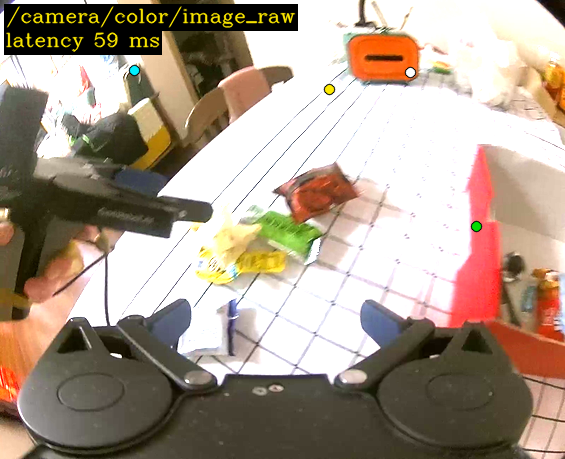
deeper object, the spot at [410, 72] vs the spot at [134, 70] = The spot at [134, 70].
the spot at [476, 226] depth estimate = 202 mm.
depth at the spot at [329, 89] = 573 mm.
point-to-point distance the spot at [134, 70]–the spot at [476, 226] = 2160 mm.
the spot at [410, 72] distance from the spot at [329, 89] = 221 mm.
